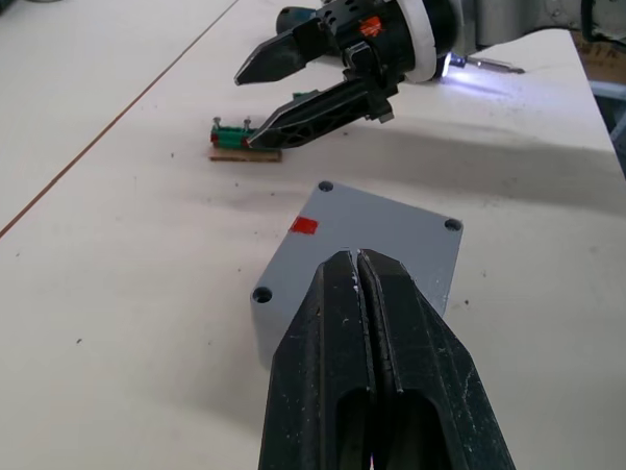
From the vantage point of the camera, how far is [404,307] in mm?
69

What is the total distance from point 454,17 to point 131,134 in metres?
0.237

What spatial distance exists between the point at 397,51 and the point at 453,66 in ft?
0.713

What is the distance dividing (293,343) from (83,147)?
0.295 metres

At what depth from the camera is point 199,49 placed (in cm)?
40.3

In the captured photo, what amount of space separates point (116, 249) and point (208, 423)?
0.118 metres

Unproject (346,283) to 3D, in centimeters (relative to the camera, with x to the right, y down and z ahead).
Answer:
(0.6, 0.9, 7.6)

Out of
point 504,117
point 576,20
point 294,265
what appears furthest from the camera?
point 504,117

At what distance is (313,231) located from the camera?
0.179 meters

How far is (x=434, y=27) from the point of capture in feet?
0.752

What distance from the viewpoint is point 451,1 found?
0.227 m

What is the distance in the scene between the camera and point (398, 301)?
70 mm

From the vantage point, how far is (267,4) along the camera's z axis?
0.484 metres

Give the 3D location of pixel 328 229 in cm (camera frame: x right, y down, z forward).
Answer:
(0.7, -0.2, 18.0)

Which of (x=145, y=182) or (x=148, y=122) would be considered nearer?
(x=145, y=182)

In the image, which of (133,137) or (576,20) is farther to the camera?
(133,137)

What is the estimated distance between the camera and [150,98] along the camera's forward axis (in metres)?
0.342

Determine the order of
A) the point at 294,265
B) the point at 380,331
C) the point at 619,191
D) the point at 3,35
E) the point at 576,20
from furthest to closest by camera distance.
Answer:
1. the point at 3,35
2. the point at 619,191
3. the point at 576,20
4. the point at 294,265
5. the point at 380,331

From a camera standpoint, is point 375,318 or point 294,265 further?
point 294,265

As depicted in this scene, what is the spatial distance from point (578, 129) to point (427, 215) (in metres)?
0.251

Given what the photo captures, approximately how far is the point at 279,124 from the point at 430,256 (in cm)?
12.8

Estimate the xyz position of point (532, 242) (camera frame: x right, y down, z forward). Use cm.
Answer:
(13.8, 0.5, 25.6)

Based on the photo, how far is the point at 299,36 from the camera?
0.261m
